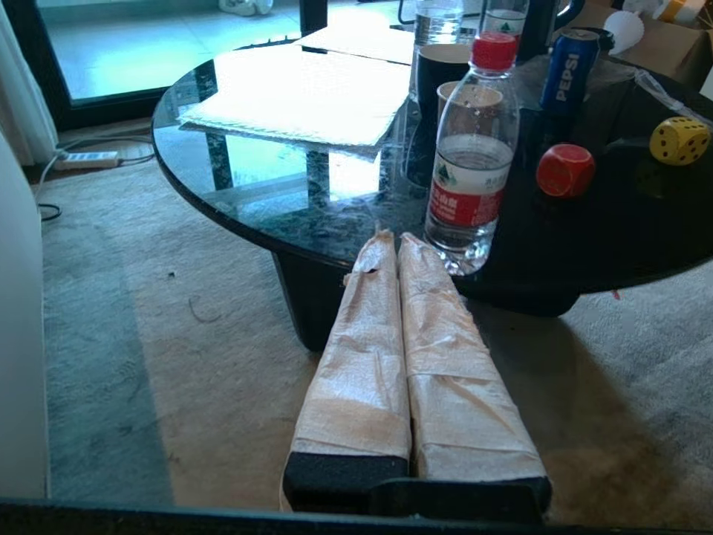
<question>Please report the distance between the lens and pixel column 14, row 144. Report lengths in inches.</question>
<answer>52.9 inches</answer>
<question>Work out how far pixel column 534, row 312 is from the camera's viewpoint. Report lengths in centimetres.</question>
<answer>102.7 centimetres</answer>
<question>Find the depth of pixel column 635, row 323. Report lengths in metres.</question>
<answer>1.023 metres</answer>
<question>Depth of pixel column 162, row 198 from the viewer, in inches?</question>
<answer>52.5 inches</answer>
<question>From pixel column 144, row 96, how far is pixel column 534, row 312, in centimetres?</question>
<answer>152.0 centimetres</answer>
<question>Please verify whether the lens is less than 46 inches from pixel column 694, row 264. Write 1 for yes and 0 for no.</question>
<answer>1</answer>
